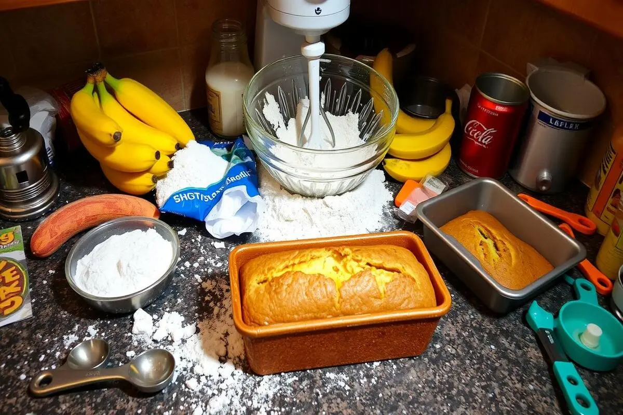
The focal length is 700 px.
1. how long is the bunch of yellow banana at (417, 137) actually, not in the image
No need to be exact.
18 cm
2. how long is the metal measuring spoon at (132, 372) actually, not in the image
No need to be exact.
15 cm
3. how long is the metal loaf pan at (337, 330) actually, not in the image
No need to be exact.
22 cm
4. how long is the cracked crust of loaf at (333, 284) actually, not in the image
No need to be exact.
20 cm
